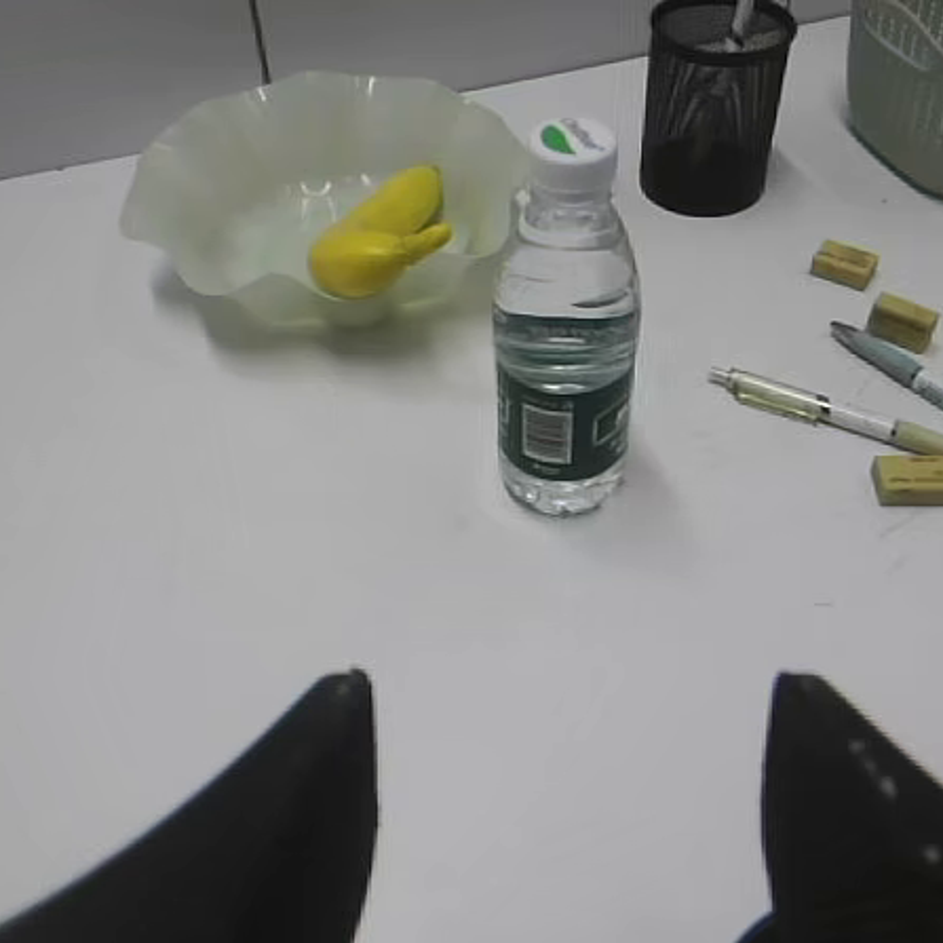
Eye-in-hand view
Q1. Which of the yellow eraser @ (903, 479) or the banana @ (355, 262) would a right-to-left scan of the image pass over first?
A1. The yellow eraser.

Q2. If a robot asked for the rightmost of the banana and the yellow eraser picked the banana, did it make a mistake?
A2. Yes.

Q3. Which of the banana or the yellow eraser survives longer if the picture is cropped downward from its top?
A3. The yellow eraser.

